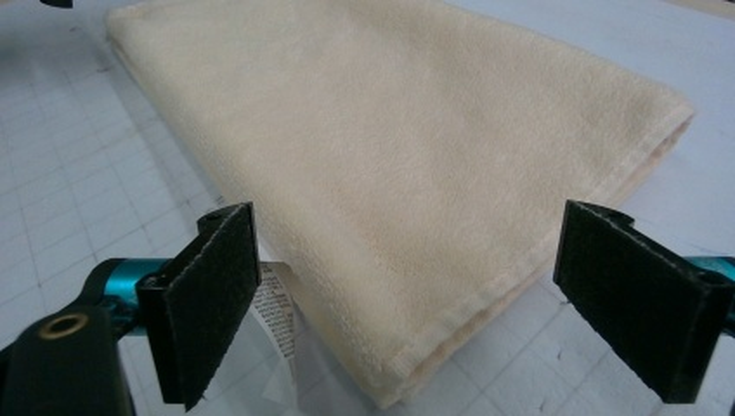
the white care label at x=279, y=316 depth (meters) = 0.139
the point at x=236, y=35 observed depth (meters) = 0.250
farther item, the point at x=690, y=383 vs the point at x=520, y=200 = point at x=520, y=200
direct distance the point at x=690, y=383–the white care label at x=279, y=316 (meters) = 0.116
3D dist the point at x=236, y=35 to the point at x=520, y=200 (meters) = 0.212
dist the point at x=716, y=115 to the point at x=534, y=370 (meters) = 0.183
